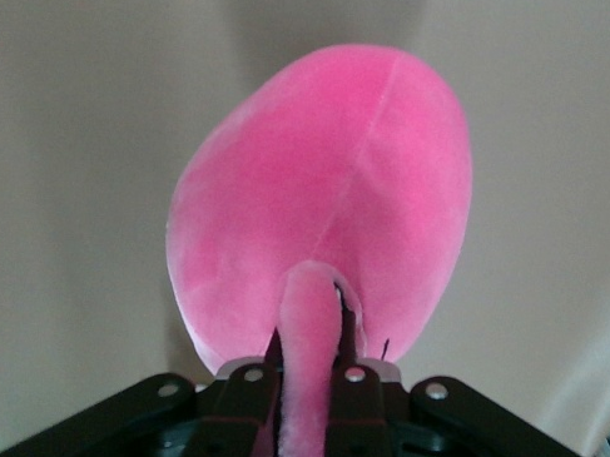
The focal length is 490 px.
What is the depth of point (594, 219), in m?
0.44
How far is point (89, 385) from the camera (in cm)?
56.3
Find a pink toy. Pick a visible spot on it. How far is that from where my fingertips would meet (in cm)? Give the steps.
Where the fingertips would meet: at (317, 360), depth ≈ 16.4 cm
Pink toy: at (335, 178), depth ≈ 17.8 cm
Forward = object depth - fingertip depth = 17.8 - 16.4 = 1.4 cm
Right of the fingertips ≈ 0.6 cm
Down from the fingertips ≈ -6.2 cm
Distance = √(forward² + right² + down²) = √(1.4² + 0.6² + (-6.2)²) = 6.4 cm
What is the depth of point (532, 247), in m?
0.45
